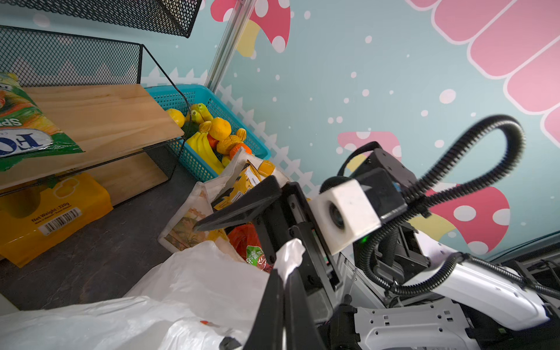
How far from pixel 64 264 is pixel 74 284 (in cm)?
3.6

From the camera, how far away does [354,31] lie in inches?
20.00

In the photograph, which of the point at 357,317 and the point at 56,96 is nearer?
the point at 56,96

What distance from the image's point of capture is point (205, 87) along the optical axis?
0.705 m

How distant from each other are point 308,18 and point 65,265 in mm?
729

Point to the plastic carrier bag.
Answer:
(194, 284)

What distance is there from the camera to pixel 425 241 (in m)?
0.270

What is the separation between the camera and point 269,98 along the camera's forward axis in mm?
672

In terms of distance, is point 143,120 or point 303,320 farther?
point 143,120

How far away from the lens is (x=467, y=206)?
1.739 feet

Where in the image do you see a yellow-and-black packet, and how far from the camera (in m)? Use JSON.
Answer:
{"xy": [242, 186], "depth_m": 0.405}

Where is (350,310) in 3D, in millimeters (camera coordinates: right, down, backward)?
(150, 297, -440)

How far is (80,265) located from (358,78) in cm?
71.0

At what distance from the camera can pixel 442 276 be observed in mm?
231

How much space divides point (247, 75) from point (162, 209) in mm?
475

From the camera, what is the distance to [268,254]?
210 millimetres

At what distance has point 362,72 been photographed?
0.530m

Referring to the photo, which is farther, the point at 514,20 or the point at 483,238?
the point at 483,238

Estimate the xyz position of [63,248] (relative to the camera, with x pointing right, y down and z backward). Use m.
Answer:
(-0.383, 0.130, -0.341)
